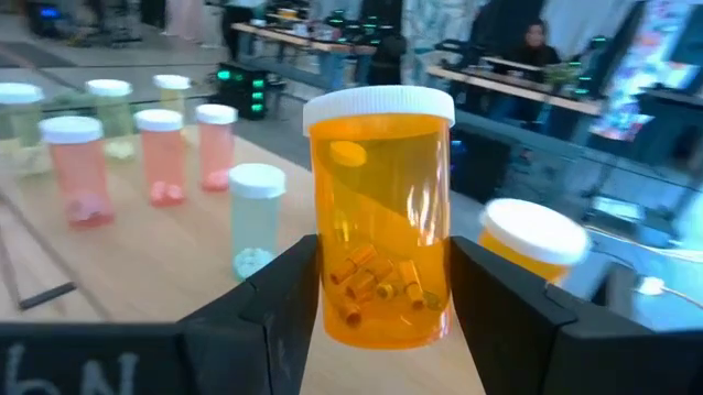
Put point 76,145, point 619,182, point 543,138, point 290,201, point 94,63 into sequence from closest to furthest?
point 76,145
point 290,201
point 543,138
point 619,182
point 94,63

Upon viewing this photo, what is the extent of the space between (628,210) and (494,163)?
1.35 metres

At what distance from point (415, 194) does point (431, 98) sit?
0.082 feet

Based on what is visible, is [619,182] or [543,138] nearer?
[543,138]

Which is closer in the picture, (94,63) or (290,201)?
(290,201)

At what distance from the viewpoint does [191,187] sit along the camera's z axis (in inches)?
10.92

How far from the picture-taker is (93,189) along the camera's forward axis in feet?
0.69

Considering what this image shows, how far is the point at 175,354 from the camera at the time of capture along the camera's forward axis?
34mm

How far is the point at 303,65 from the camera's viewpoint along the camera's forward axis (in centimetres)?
352.0

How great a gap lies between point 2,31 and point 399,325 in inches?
241.06

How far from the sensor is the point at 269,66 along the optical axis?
3.47 m

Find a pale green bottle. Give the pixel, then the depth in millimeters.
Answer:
(255, 233), 192 millimeters

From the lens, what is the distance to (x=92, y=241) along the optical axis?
20.5 cm

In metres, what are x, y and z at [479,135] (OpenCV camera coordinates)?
(0.968, -0.465, 2.663)

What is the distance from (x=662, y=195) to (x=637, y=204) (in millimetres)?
348

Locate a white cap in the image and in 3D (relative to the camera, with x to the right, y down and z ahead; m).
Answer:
[379, 106], at (0.007, -0.023, 0.088)

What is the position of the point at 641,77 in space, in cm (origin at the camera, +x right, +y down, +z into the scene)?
(260.9, -107.8, 314.5)

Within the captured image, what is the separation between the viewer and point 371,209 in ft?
0.30

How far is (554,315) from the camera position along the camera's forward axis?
6.1 centimetres
